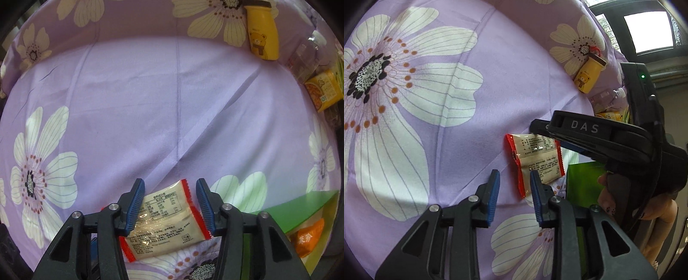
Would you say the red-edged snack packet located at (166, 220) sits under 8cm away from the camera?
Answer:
No
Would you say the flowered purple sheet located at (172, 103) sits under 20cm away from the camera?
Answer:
Yes
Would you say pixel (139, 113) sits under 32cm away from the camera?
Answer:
Yes
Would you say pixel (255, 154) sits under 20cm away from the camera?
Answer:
Yes
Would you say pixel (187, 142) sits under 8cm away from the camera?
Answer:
No
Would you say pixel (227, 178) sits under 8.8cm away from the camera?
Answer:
No
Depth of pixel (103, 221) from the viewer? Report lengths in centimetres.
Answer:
It's 6.2cm away.
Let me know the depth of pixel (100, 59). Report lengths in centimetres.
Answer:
Depth: 16.2cm.
